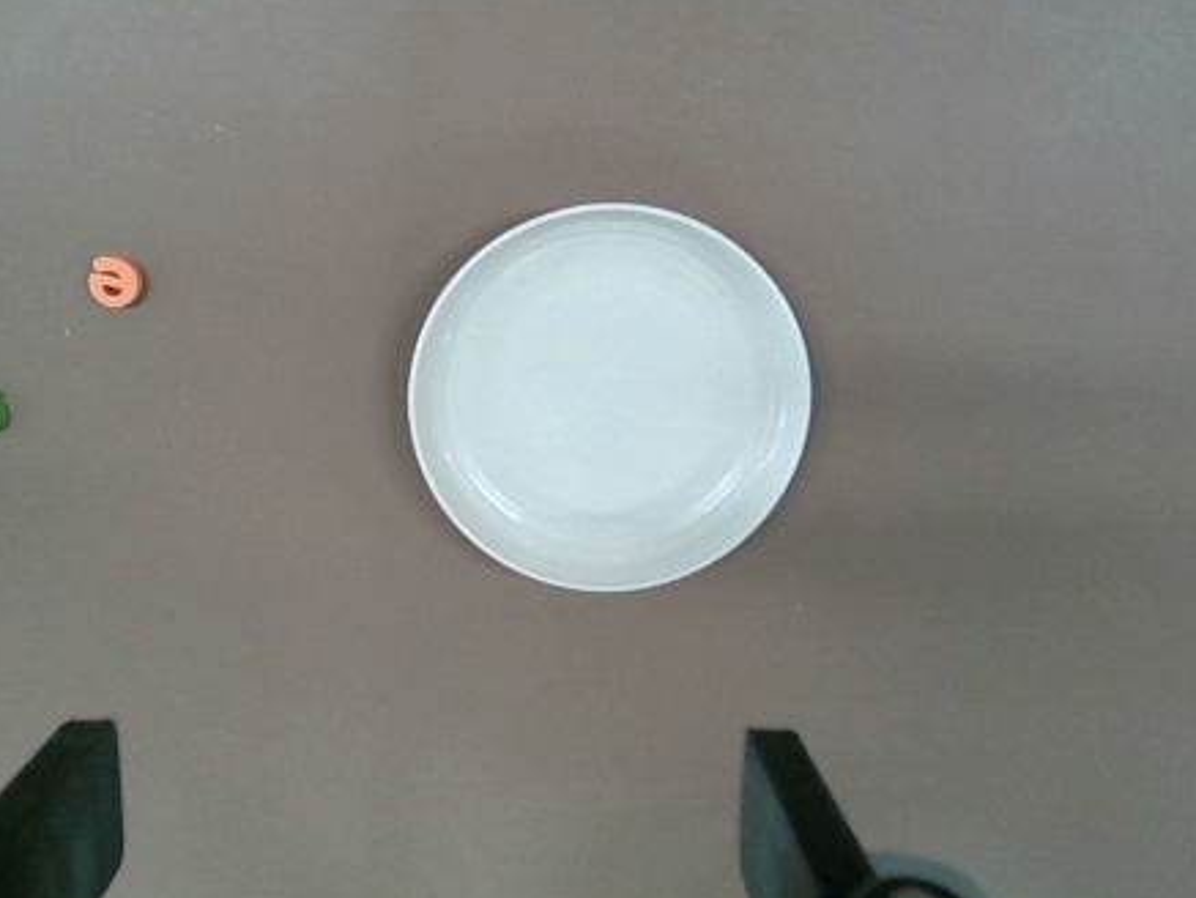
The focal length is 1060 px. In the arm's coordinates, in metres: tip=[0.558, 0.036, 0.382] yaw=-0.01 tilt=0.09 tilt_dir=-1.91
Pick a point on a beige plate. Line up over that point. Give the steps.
Beige plate: pixel (608, 395)
Going straight down, the gripper lands at: (502, 336)
Offset right in the picture ≈ 0.054 m
Offset up in the picture ≈ -0.031 m
Picture right, in the arm's axes = (cos(yaw), sin(yaw)) = (cos(-0.01), sin(-0.01)) = (1.000, -0.010)
Picture up, in the arm's axes = (-sin(yaw), cos(yaw)) = (0.010, 1.000)
Move = offset right × picture right + offset up × picture up = 0.054 × (1.000, -0.010) + (-0.031) × (0.010, 1.000) = (0.054, -0.032) m
Goal = tip + move = (0.558, 0.036) + (0.054, -0.032) = (0.612, 0.004) m
Distance to move = √(0.054² + (-0.032)²) = 0.063 m
Lined up already (within 0.02 m)? 0.063 ≥ 0.02, so no
